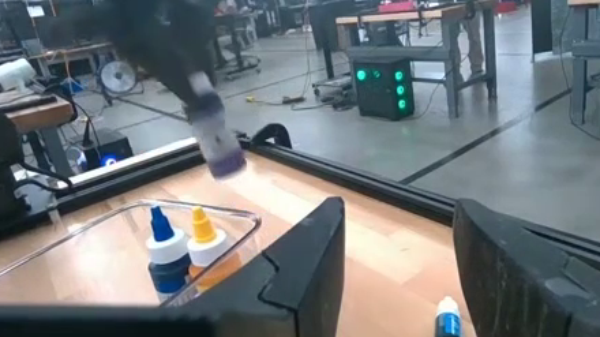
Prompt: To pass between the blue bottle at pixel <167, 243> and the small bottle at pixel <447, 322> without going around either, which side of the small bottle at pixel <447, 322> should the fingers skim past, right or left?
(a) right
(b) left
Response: (b) left

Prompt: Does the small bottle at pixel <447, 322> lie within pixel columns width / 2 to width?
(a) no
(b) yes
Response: (b) yes

